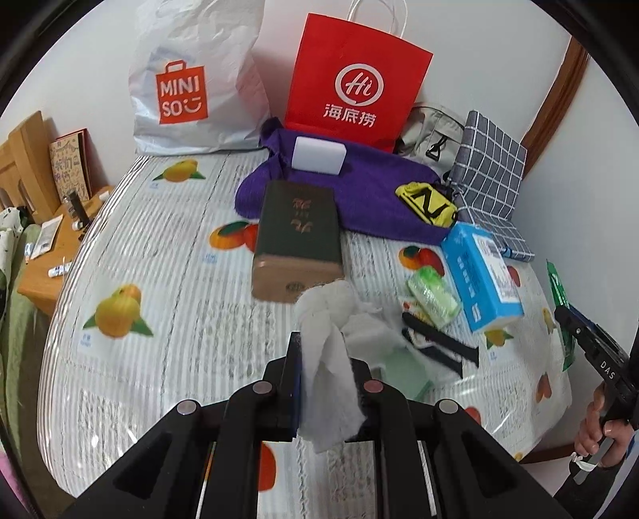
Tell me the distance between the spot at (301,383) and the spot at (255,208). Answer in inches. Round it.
About 10 inches, straight-line.

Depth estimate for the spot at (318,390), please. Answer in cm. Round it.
Roughly 8 centimetres from the viewpoint.

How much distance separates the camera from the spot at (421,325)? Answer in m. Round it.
Depth: 0.26 metres.

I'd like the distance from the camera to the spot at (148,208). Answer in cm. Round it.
Roughly 27 centimetres.

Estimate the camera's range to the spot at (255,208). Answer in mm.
Its depth is about 287 millimetres.

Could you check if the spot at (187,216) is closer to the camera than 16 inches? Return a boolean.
true

